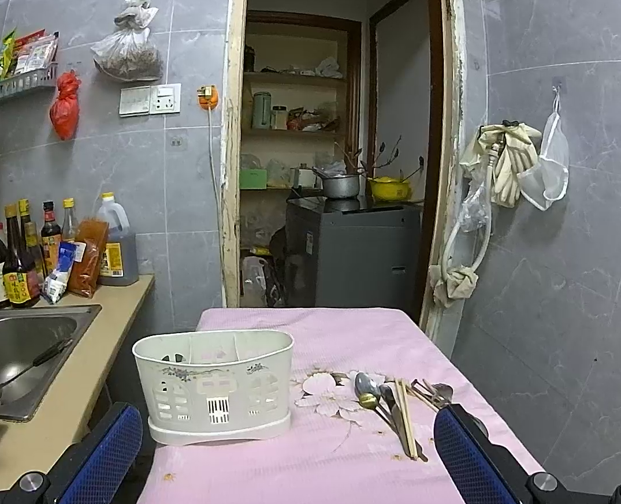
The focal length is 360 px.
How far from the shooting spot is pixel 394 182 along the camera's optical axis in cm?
158.3

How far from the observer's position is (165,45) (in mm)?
809

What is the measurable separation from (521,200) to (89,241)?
1213 mm

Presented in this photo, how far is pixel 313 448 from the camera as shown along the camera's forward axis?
1.260ft

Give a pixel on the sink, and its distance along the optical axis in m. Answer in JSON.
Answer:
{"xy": [4, 350], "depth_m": 0.606}

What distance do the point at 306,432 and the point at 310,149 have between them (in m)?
2.12

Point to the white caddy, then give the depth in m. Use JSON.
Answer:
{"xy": [214, 388], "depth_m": 0.355}

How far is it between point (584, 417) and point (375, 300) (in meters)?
1.05

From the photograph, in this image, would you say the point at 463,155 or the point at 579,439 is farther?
the point at 463,155

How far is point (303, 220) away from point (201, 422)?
1286 mm

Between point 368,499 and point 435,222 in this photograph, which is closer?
point 368,499

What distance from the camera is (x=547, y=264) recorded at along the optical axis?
837 mm

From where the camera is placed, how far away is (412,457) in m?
0.36

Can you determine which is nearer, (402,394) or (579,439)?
(402,394)

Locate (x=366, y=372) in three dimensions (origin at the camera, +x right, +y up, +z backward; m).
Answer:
(0.095, -0.197, -0.563)

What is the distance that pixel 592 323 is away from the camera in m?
0.67

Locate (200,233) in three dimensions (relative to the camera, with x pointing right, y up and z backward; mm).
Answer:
(-307, 57, -973)

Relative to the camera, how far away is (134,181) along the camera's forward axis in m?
0.89

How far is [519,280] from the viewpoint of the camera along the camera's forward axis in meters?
0.95
